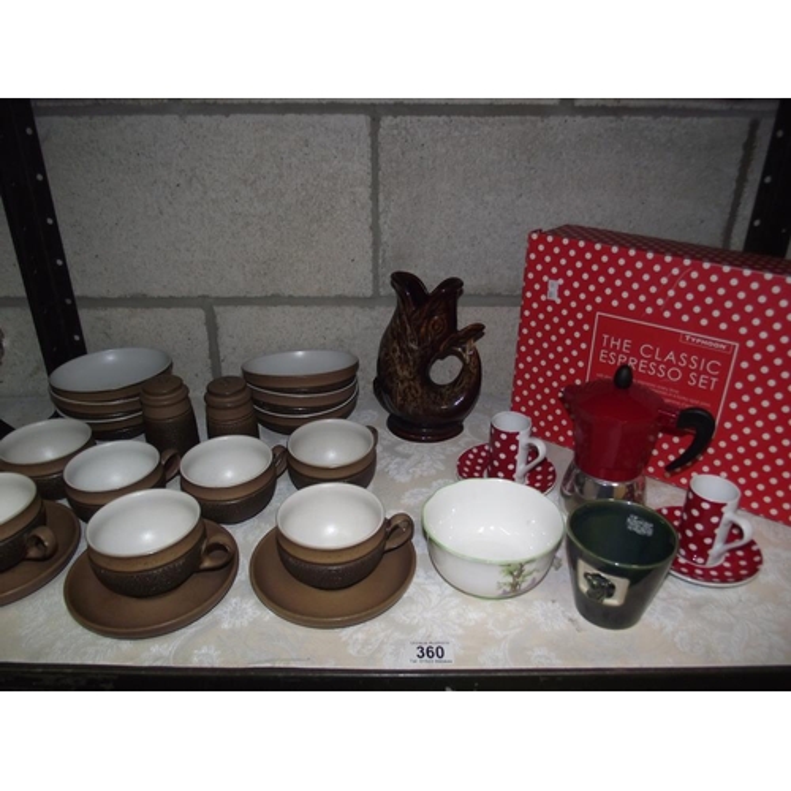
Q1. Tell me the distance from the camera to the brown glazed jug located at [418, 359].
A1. around 104.5 centimeters

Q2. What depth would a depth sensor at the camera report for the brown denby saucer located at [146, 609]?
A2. around 83.0 centimeters

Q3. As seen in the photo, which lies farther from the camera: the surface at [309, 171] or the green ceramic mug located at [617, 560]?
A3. the surface at [309, 171]

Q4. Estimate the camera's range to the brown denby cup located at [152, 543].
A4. around 90.1 centimeters

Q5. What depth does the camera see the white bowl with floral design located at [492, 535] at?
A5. around 92.8 centimeters

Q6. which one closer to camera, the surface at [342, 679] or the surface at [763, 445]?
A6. the surface at [342, 679]

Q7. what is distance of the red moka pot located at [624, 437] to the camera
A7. around 88.3 centimeters

